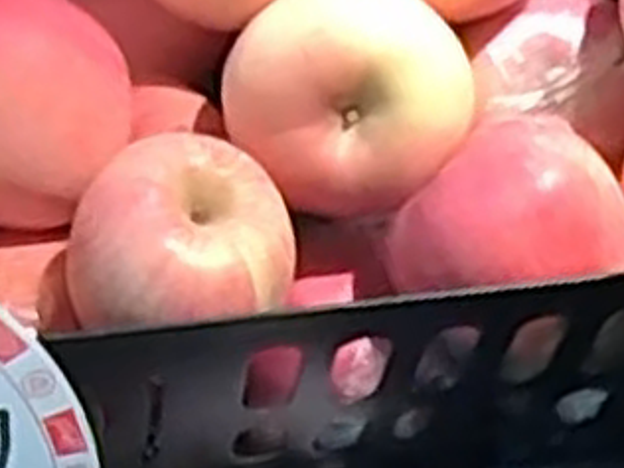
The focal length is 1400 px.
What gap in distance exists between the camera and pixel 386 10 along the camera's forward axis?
434 millimetres

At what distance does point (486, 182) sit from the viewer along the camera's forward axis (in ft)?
1.364

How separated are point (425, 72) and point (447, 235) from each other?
0.049m

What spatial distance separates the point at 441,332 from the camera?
413 mm

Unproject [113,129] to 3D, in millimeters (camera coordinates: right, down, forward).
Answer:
(-61, -32, 426)

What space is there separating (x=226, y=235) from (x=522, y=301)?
0.084 m

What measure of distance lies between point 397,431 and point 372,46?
12.8 cm

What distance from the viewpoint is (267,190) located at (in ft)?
1.347

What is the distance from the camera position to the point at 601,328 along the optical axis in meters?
0.428

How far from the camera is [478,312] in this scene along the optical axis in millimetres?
401

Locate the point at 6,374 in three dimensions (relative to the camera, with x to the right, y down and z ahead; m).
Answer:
(-0.079, 0.036, 0.356)

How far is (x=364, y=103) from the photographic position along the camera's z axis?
42.6 centimetres

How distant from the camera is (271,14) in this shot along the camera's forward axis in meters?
0.432

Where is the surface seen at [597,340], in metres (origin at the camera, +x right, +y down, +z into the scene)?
(0.085, 0.032, 0.437)

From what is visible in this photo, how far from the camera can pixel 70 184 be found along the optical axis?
425 mm

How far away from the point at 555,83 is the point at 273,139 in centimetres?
11.3

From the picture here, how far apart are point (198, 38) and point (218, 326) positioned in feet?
0.480
